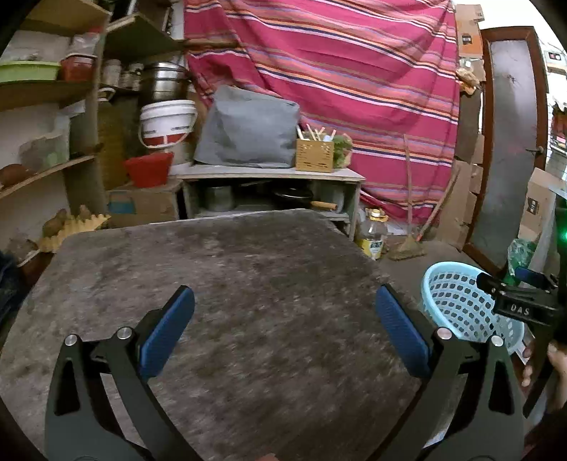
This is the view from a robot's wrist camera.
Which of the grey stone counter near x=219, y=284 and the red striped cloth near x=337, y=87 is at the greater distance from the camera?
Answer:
The red striped cloth is further.
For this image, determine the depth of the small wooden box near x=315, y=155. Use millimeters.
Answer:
Roughly 844 millimeters.
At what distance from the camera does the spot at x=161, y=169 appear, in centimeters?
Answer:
It's roughly 76.9 centimeters from the lens.
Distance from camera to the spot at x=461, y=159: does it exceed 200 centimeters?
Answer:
No.
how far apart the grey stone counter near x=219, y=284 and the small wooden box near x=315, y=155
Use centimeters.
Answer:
About 68.2 centimeters.
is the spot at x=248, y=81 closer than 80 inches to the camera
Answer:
Yes.
